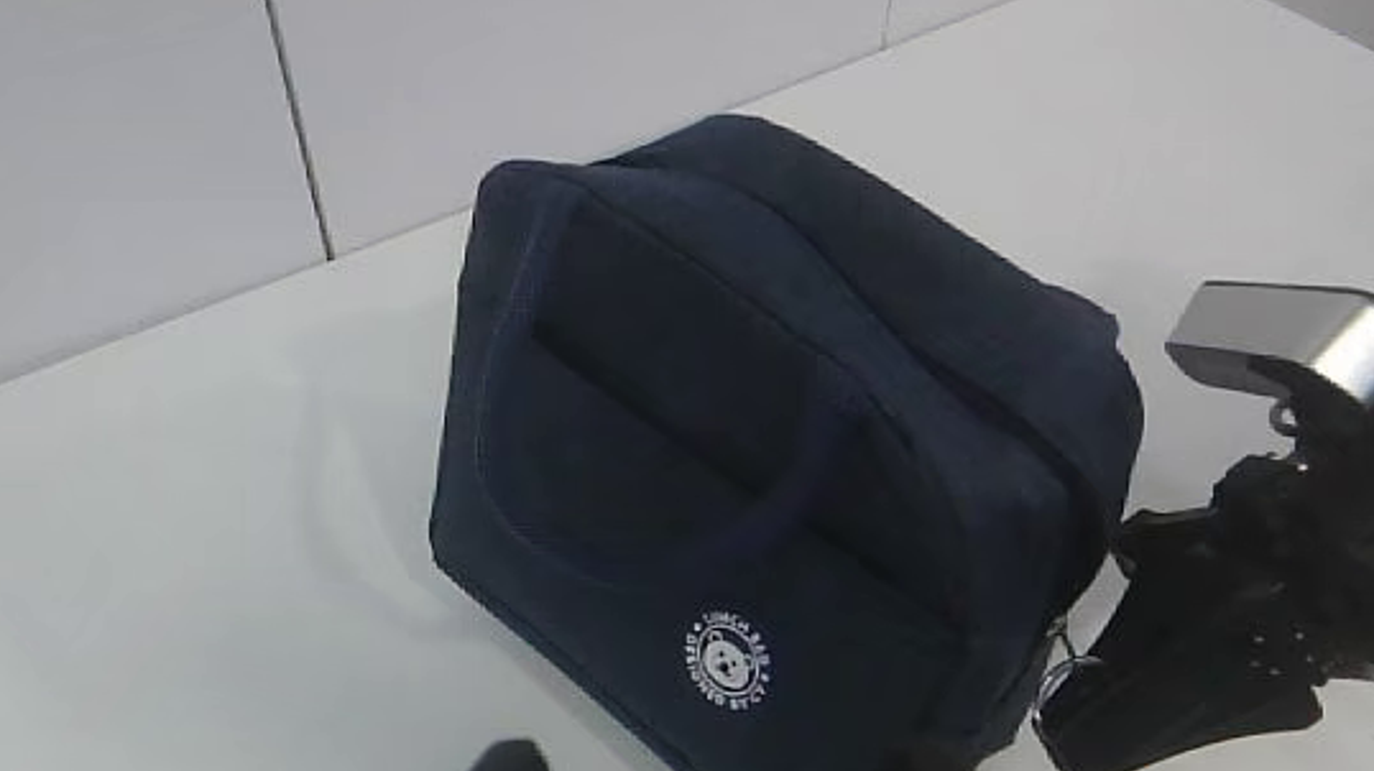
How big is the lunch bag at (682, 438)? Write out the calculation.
Physical span ≈ 23.0 cm
Edges: (458, 308), (1045, 650)
Apparent span = √((1045 - 458)² + (650 - 308)²) = 679 px
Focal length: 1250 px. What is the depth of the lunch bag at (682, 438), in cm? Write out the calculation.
Distance from the camera = focal length × physical span / apparent span = 1250 × 23.0 / 679 = 42.3 cm
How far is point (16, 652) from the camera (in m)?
0.510
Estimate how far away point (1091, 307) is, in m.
0.425
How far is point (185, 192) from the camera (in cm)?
60.1
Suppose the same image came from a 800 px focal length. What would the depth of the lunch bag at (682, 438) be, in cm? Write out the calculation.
Distance from the camera = focal length × physical span / apparent span = 800 × 23.0 / 679 = 27.1 cm
